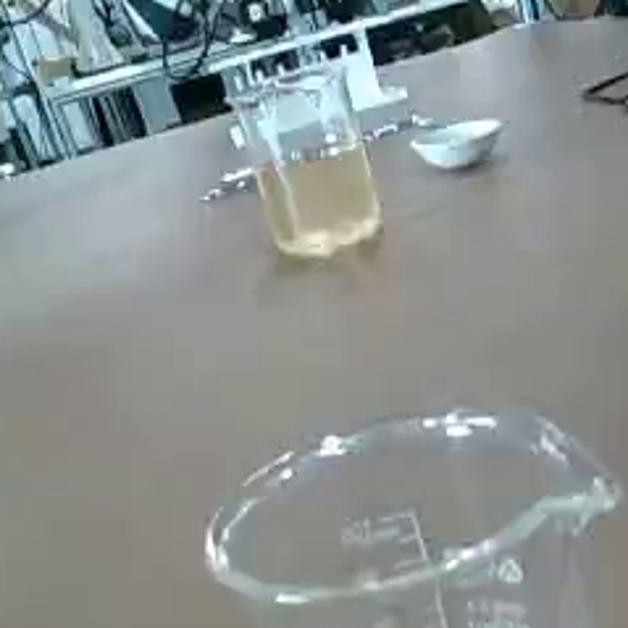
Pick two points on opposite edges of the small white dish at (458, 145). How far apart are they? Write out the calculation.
Actual span ≈ 5.8 cm
Edges: (420, 154), (497, 139)
Span in the image = √((497 - 420)² + (154 - 139)²) = 78 px
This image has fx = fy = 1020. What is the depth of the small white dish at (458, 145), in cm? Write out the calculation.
Depth = focal length · actual span / span in the image = 1020 · 5.8 / 78 = 75.8 cm
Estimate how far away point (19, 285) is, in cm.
79.5
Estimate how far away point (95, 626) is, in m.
0.292
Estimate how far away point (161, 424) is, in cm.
43.1
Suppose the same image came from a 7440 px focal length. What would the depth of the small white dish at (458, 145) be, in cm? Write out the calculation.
Depth = focal length · actual span / span in the image = 7440 · 5.8 / 78 = 553.2 cm
